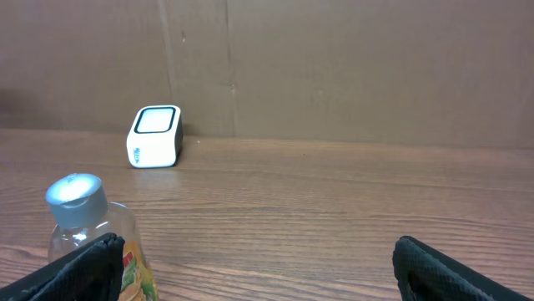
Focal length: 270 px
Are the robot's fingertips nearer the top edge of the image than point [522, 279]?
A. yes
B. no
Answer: A
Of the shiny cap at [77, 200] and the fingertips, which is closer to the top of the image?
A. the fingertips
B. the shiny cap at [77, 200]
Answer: B
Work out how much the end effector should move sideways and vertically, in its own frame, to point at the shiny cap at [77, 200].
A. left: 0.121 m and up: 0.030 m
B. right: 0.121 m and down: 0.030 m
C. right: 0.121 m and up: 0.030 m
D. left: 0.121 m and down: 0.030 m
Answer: D
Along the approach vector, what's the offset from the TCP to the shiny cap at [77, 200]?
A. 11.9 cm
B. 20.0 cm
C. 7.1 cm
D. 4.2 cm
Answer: C
